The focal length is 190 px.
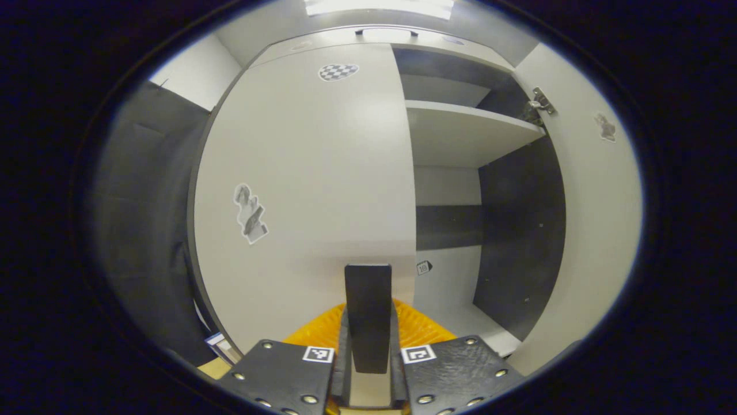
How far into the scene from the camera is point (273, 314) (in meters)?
0.16

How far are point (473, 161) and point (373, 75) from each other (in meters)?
0.32

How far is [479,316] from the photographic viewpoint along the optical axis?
0.34 meters

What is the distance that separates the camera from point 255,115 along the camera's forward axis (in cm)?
17.5

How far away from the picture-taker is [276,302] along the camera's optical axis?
15.9cm

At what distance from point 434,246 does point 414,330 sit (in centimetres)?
37.1

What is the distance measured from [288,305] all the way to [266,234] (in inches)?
3.48

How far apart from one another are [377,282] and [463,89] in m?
0.47

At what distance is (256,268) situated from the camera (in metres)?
0.16

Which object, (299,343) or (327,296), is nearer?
(299,343)

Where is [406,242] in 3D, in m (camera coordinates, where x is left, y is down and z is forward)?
(-0.034, 0.033, 0.155)

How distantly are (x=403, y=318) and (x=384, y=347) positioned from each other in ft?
0.12

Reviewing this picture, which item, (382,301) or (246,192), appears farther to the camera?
(246,192)

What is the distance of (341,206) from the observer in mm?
161

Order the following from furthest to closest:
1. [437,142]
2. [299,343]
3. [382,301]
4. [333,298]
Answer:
[437,142], [333,298], [382,301], [299,343]

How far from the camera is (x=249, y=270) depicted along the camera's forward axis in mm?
162

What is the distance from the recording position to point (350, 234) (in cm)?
15.9

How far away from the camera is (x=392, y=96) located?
16.7 centimetres

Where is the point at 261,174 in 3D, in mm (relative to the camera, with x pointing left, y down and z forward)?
(113, -42, 167)

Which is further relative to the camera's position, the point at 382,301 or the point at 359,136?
the point at 359,136

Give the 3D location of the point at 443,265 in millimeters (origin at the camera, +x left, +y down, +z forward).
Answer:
(-190, 161, 421)

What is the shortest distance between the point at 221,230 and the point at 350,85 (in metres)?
0.25

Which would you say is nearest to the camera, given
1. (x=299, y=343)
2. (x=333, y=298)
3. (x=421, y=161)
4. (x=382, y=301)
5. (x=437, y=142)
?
(x=299, y=343)
